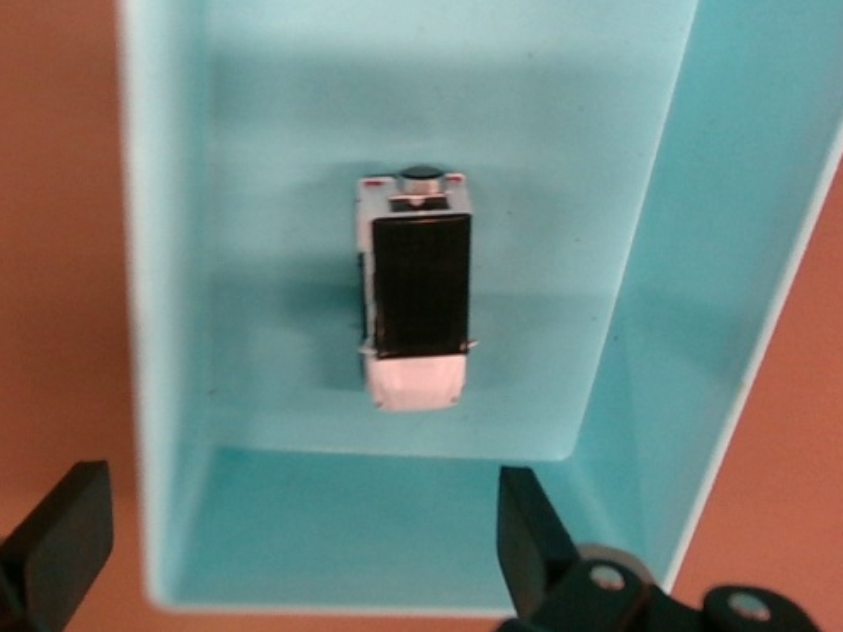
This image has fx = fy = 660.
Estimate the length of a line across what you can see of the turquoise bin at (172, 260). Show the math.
Physical size ~ 23.9 cm
Edges: (131, 225), (811, 225)
Apparent size = 811 - 131 = 680 px
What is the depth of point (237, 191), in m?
0.322
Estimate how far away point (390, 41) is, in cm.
29.9
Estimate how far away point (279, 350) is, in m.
0.357
